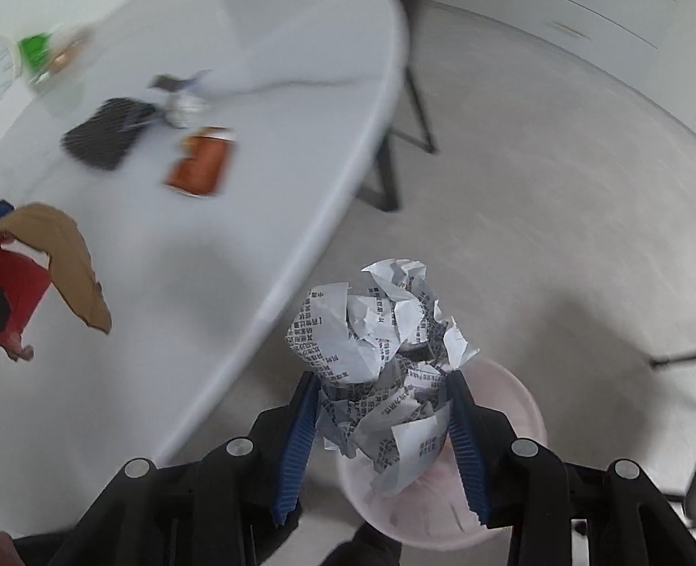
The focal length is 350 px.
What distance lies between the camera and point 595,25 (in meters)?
1.02

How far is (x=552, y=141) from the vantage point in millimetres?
1120

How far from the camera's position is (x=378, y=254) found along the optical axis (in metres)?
1.05

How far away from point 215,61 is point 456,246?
2.782 feet

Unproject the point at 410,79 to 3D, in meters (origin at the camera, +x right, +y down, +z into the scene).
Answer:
(0.170, -0.595, 0.904)

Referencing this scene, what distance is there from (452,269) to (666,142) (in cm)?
132.9

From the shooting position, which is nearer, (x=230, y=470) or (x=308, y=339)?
(x=230, y=470)

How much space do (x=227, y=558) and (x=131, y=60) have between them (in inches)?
25.96

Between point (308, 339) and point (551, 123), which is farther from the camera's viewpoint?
point (551, 123)

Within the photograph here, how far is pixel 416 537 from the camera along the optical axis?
344mm

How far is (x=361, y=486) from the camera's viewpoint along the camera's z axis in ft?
1.32

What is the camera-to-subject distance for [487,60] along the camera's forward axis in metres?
1.32

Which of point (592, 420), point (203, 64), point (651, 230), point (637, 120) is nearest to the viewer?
point (203, 64)

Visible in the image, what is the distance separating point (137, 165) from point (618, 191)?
1.42 metres

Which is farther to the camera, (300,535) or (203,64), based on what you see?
(300,535)

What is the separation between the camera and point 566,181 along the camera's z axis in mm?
1053

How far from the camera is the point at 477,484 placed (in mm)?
66

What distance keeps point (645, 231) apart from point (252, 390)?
143.5 centimetres

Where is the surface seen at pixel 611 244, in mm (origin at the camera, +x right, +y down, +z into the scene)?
(882, -140, 951)

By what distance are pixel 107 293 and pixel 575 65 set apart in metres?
2.01

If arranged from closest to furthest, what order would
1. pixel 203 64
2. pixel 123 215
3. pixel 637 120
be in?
pixel 123 215 < pixel 203 64 < pixel 637 120

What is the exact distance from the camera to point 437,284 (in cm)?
99.2

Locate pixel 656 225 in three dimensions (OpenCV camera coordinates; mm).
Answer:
(1141, -232, 943)
